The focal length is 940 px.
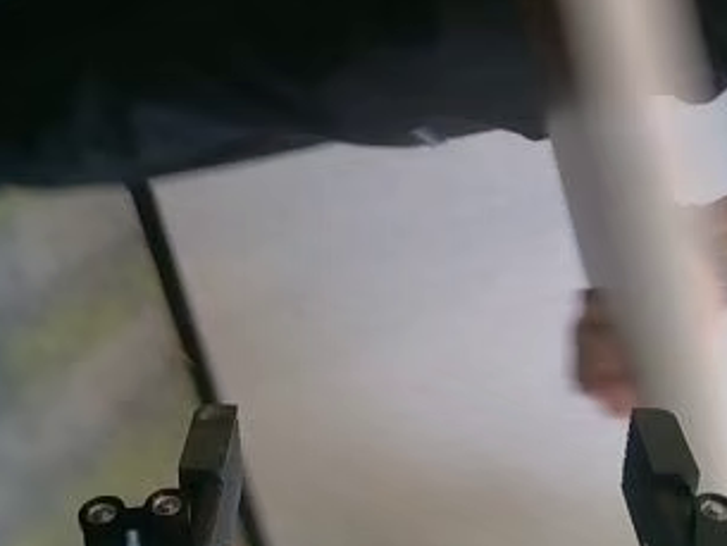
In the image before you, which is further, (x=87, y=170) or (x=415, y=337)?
(x=415, y=337)

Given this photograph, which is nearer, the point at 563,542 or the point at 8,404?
the point at 8,404

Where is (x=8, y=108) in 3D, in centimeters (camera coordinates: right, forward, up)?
(-30.5, 79.9, 14.2)

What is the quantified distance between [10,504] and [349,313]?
0.574 m

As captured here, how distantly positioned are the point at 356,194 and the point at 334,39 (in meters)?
0.773

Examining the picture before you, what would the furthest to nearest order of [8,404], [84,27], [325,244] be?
[325,244], [8,404], [84,27]

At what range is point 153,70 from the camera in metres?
0.744

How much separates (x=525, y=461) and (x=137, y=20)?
1040 millimetres

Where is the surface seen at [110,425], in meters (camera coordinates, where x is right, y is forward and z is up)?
(-0.369, 1.407, -0.220)

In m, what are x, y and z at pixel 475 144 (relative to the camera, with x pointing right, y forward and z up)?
(0.166, 1.386, 0.192)

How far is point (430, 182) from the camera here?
4.667ft

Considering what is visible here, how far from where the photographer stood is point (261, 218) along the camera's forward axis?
4.956ft

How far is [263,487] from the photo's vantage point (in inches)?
66.84

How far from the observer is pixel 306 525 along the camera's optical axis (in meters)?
1.704

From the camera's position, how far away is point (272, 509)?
5.607 ft

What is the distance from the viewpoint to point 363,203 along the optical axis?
1.460 m

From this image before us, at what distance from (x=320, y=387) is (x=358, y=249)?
25.7 cm

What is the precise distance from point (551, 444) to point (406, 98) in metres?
0.940

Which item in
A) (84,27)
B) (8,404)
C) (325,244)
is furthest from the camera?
(325,244)

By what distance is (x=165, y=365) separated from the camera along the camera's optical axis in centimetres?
155.8

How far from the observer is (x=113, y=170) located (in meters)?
0.829

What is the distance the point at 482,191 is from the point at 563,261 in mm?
158
